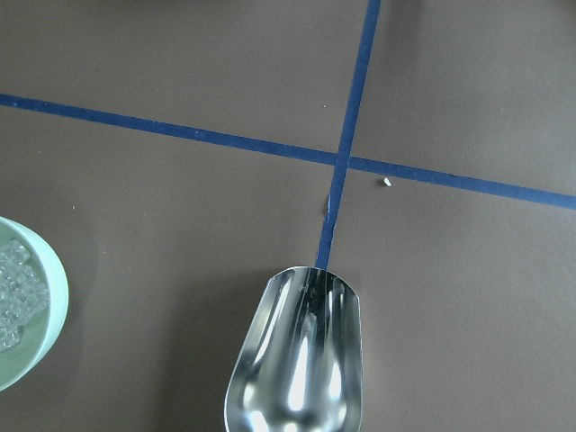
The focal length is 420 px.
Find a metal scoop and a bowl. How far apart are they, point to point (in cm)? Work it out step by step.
Metal scoop: pixel (297, 375), depth ≈ 30.9 cm
Bowl: pixel (31, 339), depth ≈ 34.5 cm
Gap in the image plane ≈ 22.2 cm
Depth gap = 34.5 − 30.9 = 3.6 cm
Distance = √(gap in the image plane² + depth gap²) = √(22.2² + 3.6²) = 22.5 cm
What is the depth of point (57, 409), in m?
0.35
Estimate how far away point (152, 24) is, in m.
0.35
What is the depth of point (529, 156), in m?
0.33
